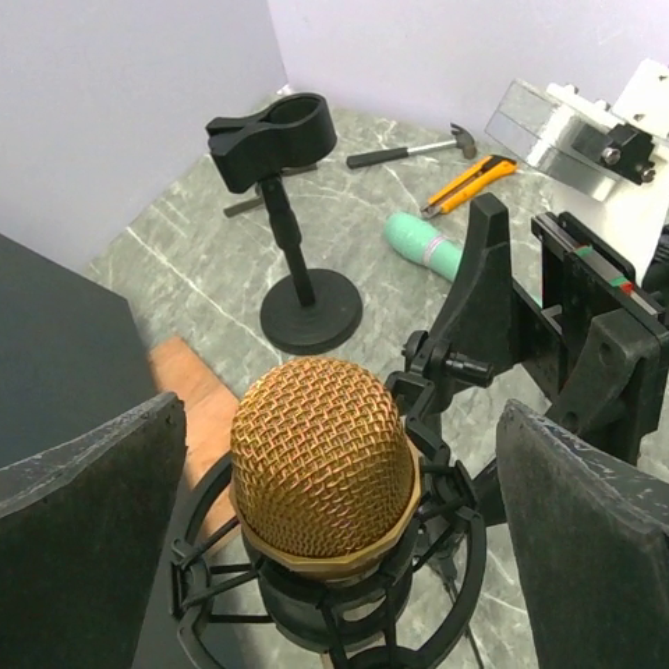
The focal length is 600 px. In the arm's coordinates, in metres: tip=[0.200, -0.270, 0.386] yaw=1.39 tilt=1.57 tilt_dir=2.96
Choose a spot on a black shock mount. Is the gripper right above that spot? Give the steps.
Black shock mount: pixel (333, 593)
Going straight down, the gripper lands at: (340, 408)
Gap right in the image ≈ -0.006 m
Gap up in the image ≈ -0.034 m
Image right, in the arm's axes = (cos(yaw), sin(yaw)) = (cos(1.39), sin(1.39)) = (0.180, 0.984)
Image up, in the arm's axes = (-sin(yaw), cos(yaw)) = (-0.984, 0.180)
Move = gap right × image right + gap up × image up = -0.006 × (0.180, 0.984) + (-0.034) × (-0.984, 0.180) = (0.032, -0.012) m
Target = tip + move = (0.200, -0.270) + (0.032, -0.012) = (0.232, -0.282) m
Distance to move = √(0.032² + (-0.012)²) = 0.034 m
Lined up (within 0.02 m)? 0.034 ≥ 0.02, so no
